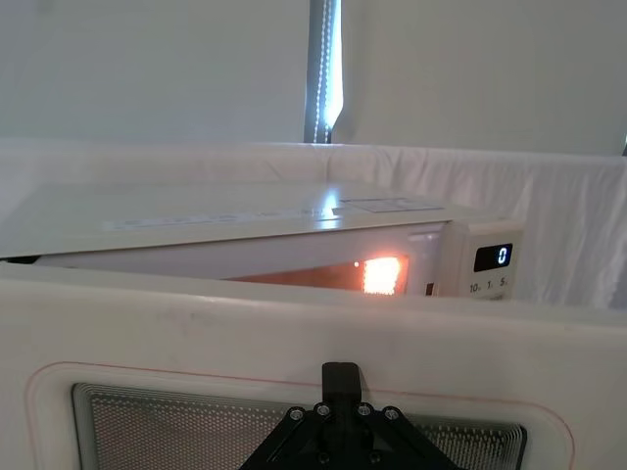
| the point at (526, 281) distance from viewpoint | 38.1 inches |
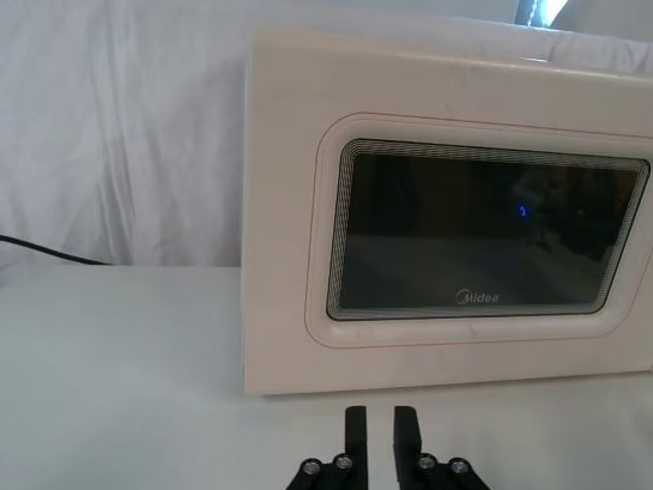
| the point at (557, 98) distance from viewpoint | 11.1 inches |
